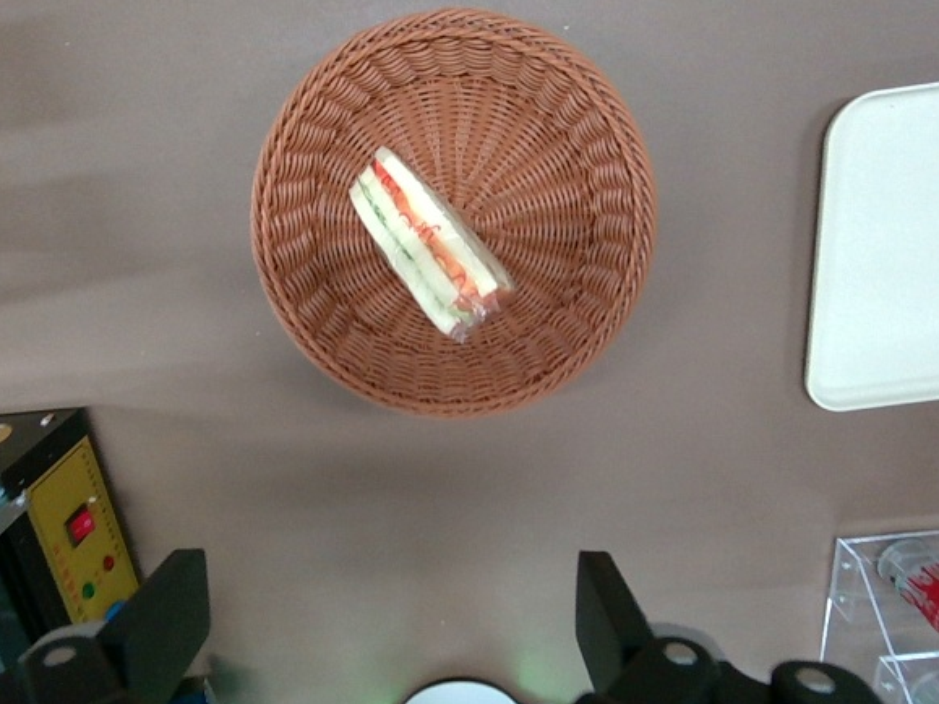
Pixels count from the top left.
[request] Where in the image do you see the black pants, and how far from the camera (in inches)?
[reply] Not in the image.
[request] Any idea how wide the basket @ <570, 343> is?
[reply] About 11.5 inches.
